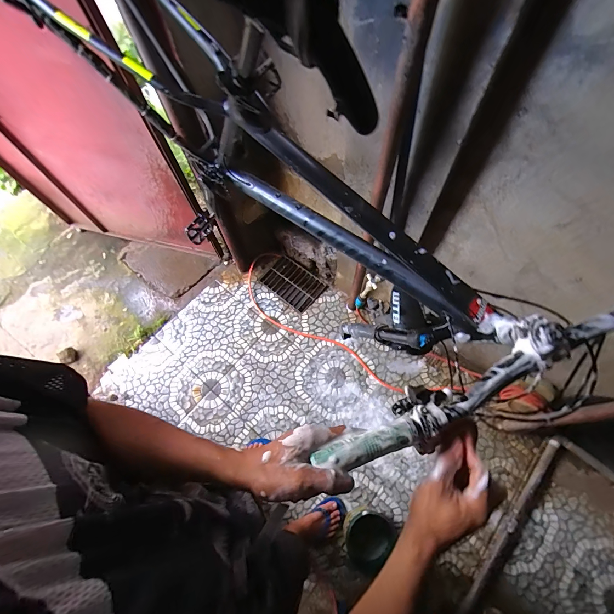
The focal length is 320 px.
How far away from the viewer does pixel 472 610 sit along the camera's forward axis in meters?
1.077

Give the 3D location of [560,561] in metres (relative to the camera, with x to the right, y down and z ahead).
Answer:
(0.906, 0.908, 1.146)

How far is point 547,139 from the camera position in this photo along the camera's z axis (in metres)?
0.620

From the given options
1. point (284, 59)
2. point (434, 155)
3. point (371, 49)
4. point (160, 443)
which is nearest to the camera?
point (160, 443)

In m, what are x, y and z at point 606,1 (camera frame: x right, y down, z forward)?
(0.418, -0.426, 0.448)

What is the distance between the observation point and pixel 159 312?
64.10 inches

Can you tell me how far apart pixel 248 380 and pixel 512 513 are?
115.1 cm

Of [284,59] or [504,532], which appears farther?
[504,532]

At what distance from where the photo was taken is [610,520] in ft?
3.886

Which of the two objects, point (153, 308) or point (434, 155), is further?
point (153, 308)

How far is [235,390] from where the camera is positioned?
1438mm

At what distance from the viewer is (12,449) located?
0.213 metres

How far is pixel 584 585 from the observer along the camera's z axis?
111.3 cm

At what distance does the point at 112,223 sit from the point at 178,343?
72.8 cm

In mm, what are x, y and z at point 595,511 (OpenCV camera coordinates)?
(1079, 765, 1198)

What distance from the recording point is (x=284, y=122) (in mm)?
1081

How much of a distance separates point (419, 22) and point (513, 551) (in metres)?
1.584

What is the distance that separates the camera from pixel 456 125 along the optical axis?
2.110 feet

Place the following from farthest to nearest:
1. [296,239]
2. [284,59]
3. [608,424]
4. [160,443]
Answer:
1. [296,239]
2. [608,424]
3. [284,59]
4. [160,443]

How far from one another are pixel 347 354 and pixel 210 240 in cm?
87.8

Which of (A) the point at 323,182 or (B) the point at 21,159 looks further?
(B) the point at 21,159

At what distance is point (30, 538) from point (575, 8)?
85.0cm

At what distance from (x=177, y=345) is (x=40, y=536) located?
142.2 centimetres
